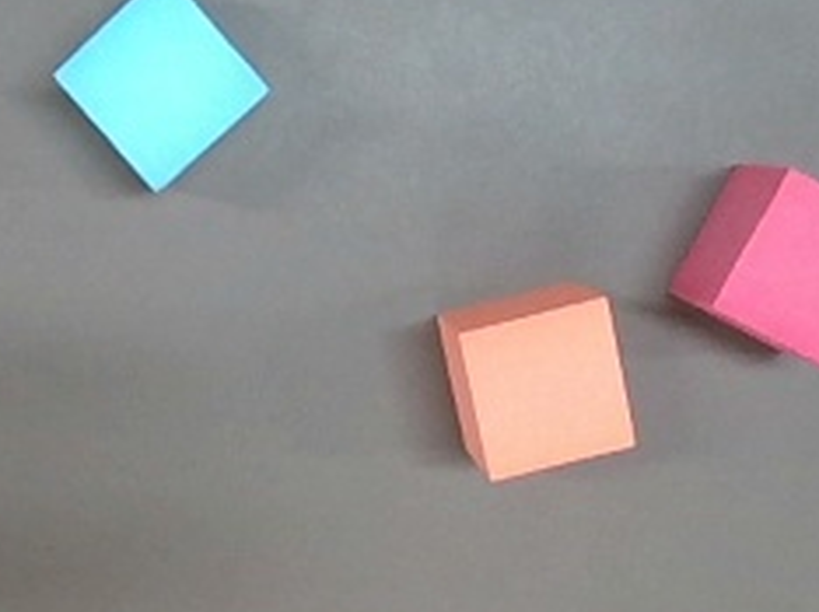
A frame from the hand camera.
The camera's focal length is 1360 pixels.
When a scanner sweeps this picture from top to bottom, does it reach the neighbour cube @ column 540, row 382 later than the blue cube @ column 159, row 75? yes
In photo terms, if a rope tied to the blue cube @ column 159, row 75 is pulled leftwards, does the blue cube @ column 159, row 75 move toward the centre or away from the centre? away from the centre
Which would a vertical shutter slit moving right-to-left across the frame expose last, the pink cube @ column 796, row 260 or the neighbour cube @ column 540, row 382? the neighbour cube
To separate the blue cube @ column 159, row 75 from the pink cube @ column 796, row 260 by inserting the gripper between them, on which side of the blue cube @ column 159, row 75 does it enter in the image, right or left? right
